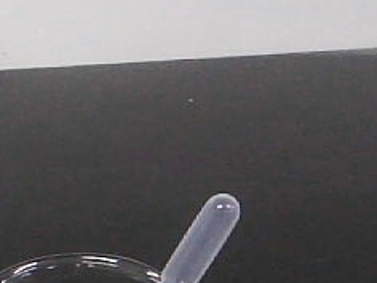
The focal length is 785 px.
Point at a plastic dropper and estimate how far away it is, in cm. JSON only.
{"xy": [195, 245], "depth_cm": 23.8}
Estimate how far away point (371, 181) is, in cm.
54.3
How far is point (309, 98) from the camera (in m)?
0.699
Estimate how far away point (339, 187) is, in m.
0.535
